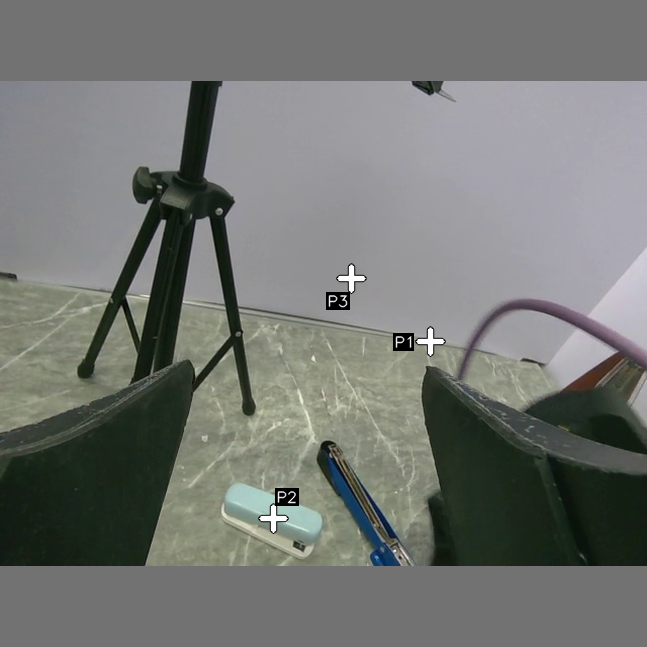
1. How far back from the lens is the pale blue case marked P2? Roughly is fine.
39 cm.
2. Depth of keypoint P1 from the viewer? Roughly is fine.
88 cm.
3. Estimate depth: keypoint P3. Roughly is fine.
76 cm.
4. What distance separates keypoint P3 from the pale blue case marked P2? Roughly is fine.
48 cm.
